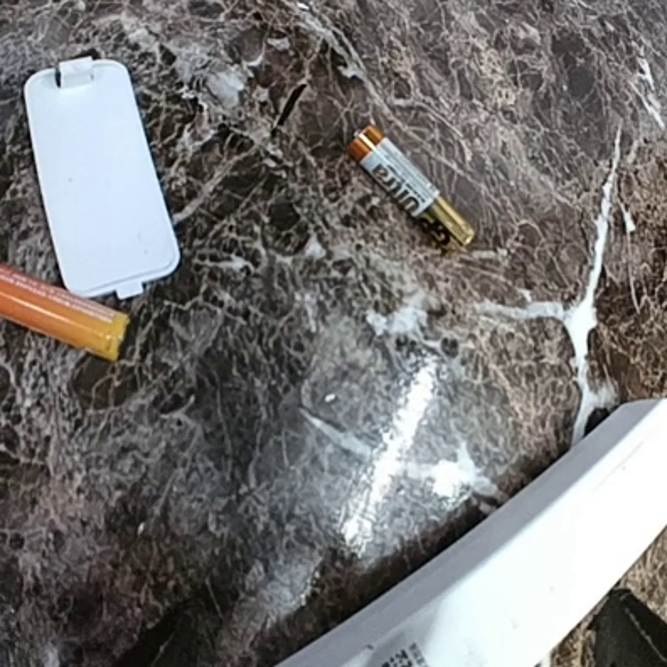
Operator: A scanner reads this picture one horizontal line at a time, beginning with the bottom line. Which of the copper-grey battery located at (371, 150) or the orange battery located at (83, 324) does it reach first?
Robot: the orange battery
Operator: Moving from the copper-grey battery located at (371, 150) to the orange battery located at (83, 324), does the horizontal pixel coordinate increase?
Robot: no
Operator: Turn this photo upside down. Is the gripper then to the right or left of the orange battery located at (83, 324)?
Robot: left
